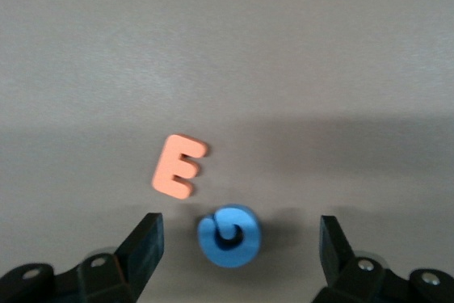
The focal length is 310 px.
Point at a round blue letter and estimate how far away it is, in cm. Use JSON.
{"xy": [230, 237], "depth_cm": 16.4}
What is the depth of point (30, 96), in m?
0.17
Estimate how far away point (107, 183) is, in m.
0.17
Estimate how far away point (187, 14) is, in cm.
16.9
